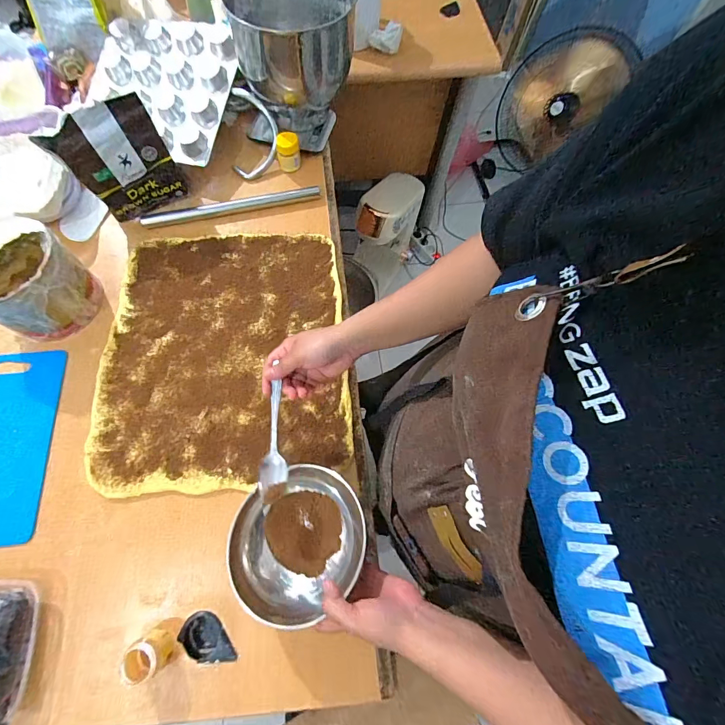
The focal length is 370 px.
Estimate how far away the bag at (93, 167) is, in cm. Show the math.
Opposite edges: (70, 115), (134, 219)
True size ≈ 21.3 cm
Apparent size = √((134 − 70)² + (219 − 115)²) = 122 px
Depth = focal length × true size ÷ apparent size = 370 × 21.3 ÷ 122 = 64.6 cm
